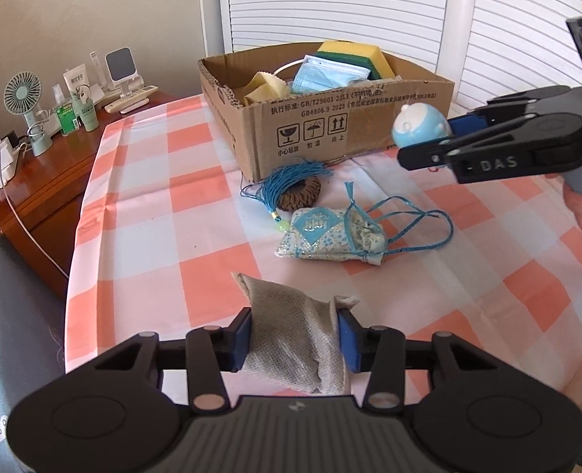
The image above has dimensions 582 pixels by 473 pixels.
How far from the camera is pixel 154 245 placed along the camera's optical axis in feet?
0.730

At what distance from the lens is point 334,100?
0.234 meters

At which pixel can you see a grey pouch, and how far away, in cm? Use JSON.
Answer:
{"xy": [295, 335], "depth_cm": 13.5}

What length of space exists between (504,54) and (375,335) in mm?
525

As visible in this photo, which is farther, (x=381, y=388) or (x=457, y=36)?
(x=457, y=36)

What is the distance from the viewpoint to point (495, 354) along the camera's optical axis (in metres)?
0.148

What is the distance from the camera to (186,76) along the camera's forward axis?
35.02 inches

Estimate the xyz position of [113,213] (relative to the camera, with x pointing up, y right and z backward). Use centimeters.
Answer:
(2.3, -16.8, -24.5)

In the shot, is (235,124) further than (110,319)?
Yes

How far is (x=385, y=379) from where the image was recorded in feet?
0.222

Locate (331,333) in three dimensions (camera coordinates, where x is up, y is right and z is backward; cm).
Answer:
(-4.5, 1.9, -13.1)

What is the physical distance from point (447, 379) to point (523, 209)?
10.92 inches

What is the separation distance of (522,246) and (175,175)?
1.124ft

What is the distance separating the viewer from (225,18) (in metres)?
0.793

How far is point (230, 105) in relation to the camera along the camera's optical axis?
221mm

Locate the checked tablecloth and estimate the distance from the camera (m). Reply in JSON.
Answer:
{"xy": [148, 199], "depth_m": 0.258}

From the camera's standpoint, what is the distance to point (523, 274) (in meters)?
0.189

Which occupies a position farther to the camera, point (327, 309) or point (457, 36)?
point (457, 36)

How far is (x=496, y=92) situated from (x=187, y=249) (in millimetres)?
537
